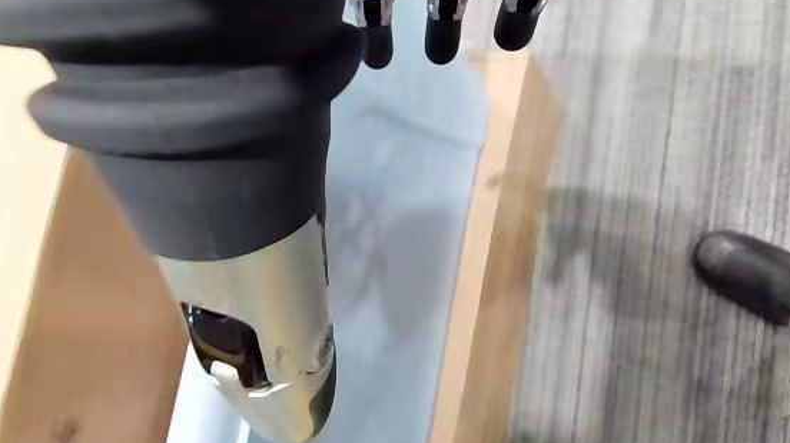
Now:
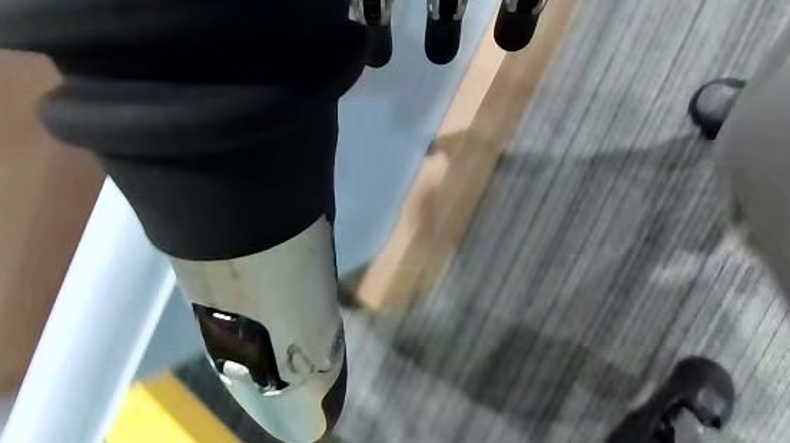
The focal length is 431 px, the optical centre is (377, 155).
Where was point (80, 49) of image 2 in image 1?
on the gripper
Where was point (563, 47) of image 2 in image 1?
[549, 216]
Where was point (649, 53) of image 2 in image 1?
[630, 212]
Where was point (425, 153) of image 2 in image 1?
[439, 368]
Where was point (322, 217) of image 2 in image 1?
on the gripper
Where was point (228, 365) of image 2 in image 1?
on the gripper
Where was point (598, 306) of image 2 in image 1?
out of view
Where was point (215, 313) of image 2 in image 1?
on the gripper
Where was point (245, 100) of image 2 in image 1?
on the gripper
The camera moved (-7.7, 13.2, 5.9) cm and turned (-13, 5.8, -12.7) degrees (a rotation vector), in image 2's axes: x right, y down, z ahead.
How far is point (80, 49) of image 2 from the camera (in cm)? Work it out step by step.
In image 1: it moves with the camera, so can't triangulate
Depth ~ 5.0 cm
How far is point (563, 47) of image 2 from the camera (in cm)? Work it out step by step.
In image 1: (549, 216)
Lens distortion: small
With the camera's turn undone = (549, 216) rotated by (13, -5.8, 12.7) degrees = (492, 148)
Disparity in y = 148 - 47 = 101 px
Pixels from centre = 148 - 155 = -7 px
Depth = (focal length * move down - pixels from centre * move ahead) / disparity = (431 * 13.2 - (-7) * 5.9) / 101 = (5689.2 - (-41.3)) / 101 = 5730.5 / 101 = 56.7 cm
